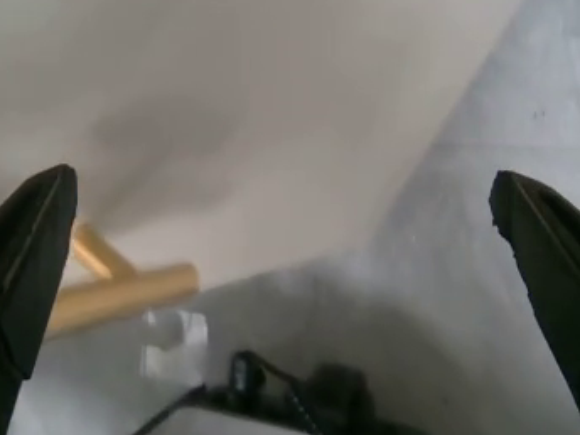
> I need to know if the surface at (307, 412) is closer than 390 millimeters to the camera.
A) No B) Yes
A
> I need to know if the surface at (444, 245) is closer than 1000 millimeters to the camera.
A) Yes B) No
A
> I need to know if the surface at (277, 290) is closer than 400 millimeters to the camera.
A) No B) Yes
A
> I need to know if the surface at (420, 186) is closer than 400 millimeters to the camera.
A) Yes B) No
B
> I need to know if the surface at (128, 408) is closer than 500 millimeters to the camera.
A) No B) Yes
A
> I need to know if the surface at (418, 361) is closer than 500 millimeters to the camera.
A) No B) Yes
A
